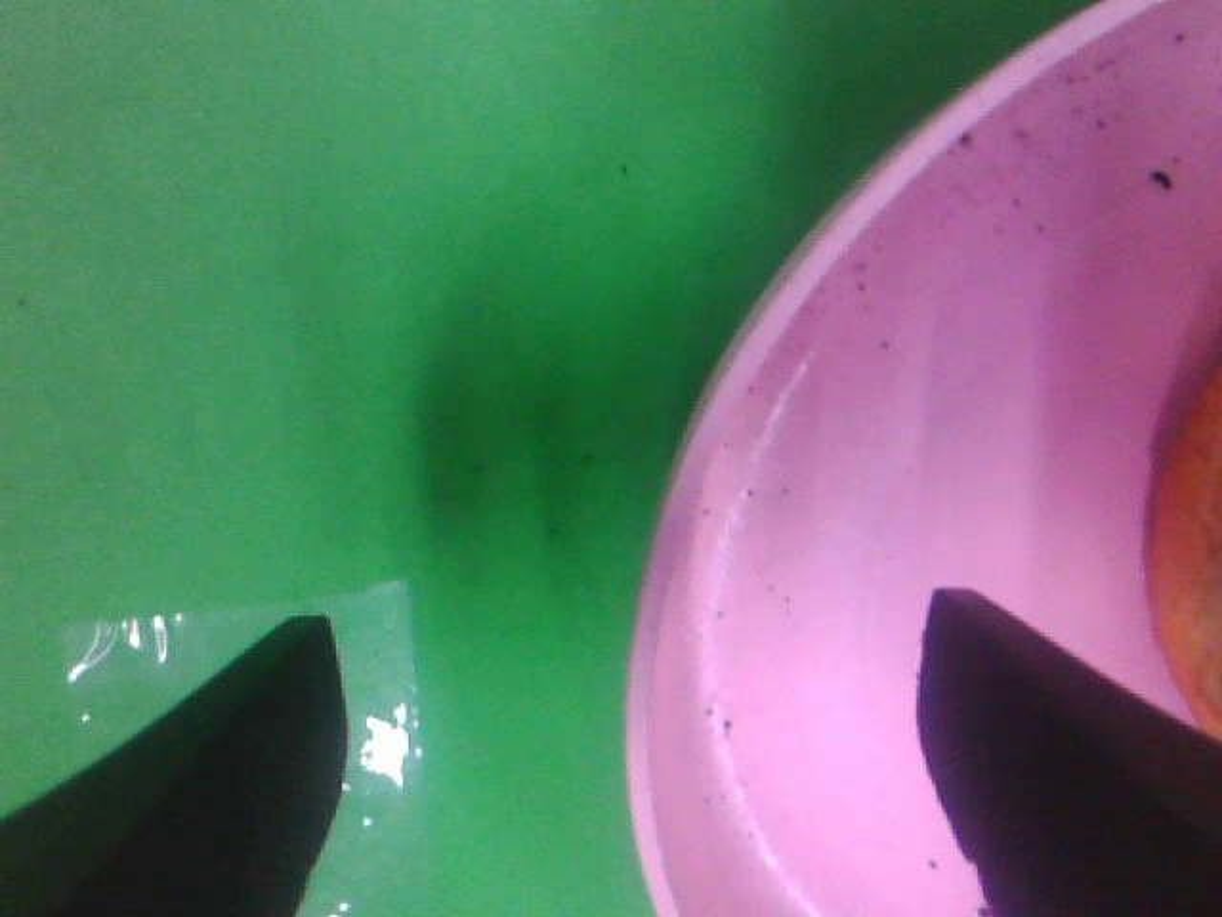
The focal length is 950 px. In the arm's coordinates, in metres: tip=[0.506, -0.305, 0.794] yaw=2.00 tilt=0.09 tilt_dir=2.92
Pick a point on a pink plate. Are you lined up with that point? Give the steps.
Pink plate: at (898, 575)
Spot straight below the gripper: (598, 565)
Offset right in the image ≈ 0.046 m
Offset up in the image ≈ 0.000 m
Image right, in the arm's axes = (cos(yaw), sin(yaw)) = (cos(2.00), sin(2.00)) = (-0.416, 0.909)
Image up, in the arm's axes = (-sin(yaw), cos(yaw)) = (-0.909, -0.416)
Move = offset right · image right + offset up · image up = 0.046 · (-0.416, 0.909) + 0.000 · (-0.909, -0.416) = (-0.019, 0.042) m
Goal = tip + move = (0.506, -0.305) + (-0.019, 0.042) = (0.487, -0.263) m
Length of the move = √((-0.019)² + 0.042²) = 0.046 m
Lined up (within 0.02 m)? 0.046 ≥ 0.02, so no
